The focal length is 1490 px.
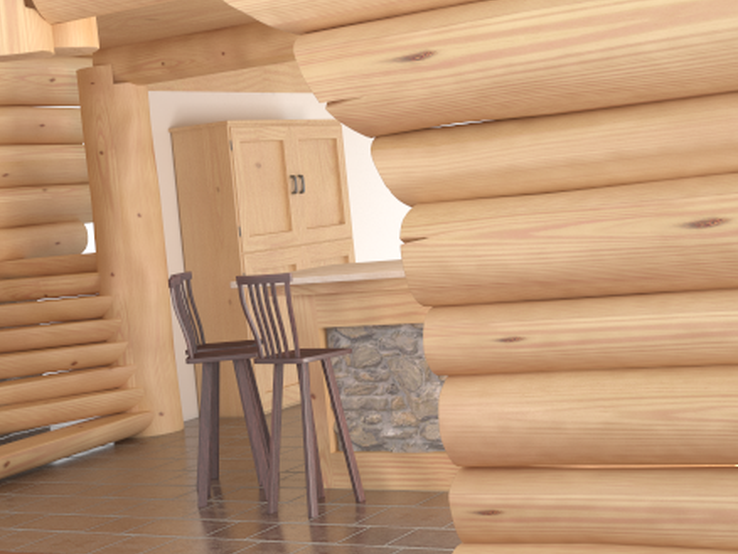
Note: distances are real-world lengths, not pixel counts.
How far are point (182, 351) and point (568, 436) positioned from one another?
21.3 ft

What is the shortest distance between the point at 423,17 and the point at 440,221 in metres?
0.89

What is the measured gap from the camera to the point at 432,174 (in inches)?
257

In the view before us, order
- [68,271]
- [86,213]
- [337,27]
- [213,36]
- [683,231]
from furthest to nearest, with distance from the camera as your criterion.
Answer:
[86,213] > [68,271] > [213,36] > [337,27] > [683,231]

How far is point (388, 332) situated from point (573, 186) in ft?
8.43

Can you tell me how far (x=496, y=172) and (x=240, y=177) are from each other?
19.4ft

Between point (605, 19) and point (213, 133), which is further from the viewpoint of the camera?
point (213, 133)

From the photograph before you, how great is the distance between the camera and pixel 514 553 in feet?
21.0

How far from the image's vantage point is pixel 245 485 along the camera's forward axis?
9.17 metres

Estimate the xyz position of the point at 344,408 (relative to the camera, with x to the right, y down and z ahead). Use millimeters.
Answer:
(-146, 766, 8794)

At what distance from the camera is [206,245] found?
12197 mm

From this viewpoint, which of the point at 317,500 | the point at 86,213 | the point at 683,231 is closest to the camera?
the point at 683,231

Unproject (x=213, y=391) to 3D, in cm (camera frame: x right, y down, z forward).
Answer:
(-93, 68, 886)

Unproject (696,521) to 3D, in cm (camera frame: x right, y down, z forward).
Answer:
(128, 95, 601)

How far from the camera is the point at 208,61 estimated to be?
1104cm

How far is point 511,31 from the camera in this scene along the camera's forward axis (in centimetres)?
614

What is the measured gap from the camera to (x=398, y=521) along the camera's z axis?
781cm

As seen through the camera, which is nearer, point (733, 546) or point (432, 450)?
point (733, 546)

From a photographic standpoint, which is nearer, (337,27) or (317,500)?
(337,27)

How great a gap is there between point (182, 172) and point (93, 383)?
1.97 m

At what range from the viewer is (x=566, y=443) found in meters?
6.24

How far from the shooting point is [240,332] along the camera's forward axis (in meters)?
12.1

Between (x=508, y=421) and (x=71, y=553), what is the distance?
2.67 meters
